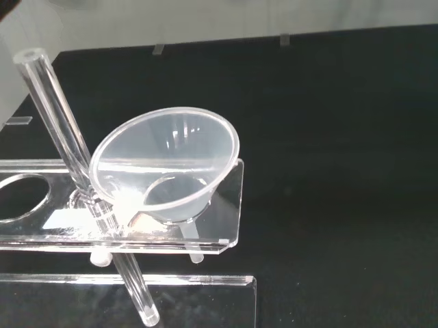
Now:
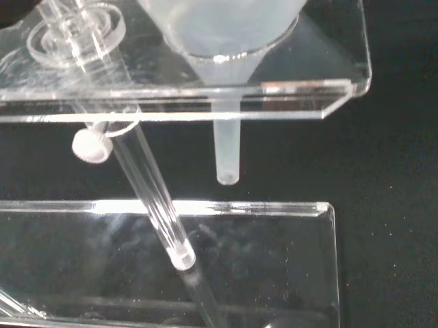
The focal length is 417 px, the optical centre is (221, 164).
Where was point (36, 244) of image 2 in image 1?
[42, 308]
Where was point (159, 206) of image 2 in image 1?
[135, 284]
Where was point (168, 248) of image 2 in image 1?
[140, 311]
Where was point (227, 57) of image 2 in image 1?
[174, 220]
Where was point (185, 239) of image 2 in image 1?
[152, 304]
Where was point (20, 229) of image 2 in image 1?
[29, 296]
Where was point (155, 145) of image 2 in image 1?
hidden
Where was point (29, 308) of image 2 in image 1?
out of view
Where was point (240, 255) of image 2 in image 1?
[191, 315]
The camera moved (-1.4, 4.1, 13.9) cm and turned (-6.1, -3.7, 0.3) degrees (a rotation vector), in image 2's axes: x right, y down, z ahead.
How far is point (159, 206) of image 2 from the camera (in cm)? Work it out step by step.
In image 1: (135, 284)
Lens distortion: small
With the camera's turn undone = (135, 284) rotated by (6.1, 3.7, -0.3) degrees = (165, 237)
Disparity in y = 237 - 206 = 31 px
Pixels from centre = 237 - 164 = 73 px
Depth = (focal length * move down - pixels from centre * move ahead) / disparity = (417 * 4.1 - 73 * 13.9) / 31 = (1709.7 - 1014.7) / 31 = 695 / 31 = 22.4 cm
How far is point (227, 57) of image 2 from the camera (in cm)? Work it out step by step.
In image 1: (174, 220)
Lens distortion: small
With the camera's turn undone = (174, 220) rotated by (6.1, 3.7, -0.3) degrees = (202, 175)
Disparity in y = 175 - 57 = 118 px
Pixels from centre = 175 - 164 = 11 px
Depth = (focal length * move down - pixels from centre * move ahead) / disparity = (417 * 4.1 - 11 * 13.9) / 118 = (1709.7 - 152.9) / 118 = 1556.8 / 118 = 13.2 cm
